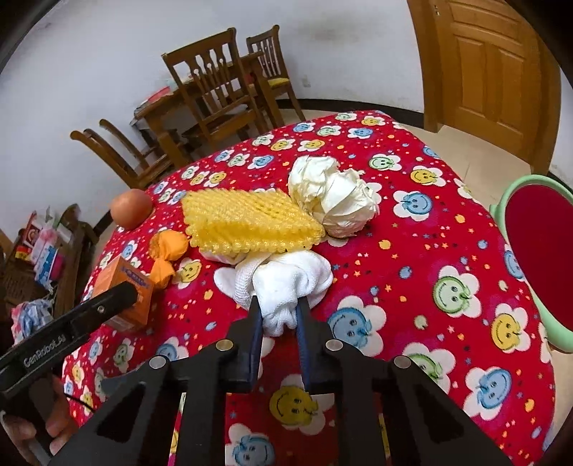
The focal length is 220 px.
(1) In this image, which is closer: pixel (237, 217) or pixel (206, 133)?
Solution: pixel (237, 217)
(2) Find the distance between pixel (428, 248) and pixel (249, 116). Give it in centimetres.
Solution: approximately 126 centimetres
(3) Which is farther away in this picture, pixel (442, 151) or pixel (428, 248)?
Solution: pixel (442, 151)
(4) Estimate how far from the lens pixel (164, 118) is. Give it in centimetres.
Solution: approximately 89 centimetres
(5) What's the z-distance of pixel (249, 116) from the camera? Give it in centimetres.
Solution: approximately 111 centimetres
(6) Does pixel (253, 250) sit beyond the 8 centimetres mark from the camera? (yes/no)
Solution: yes
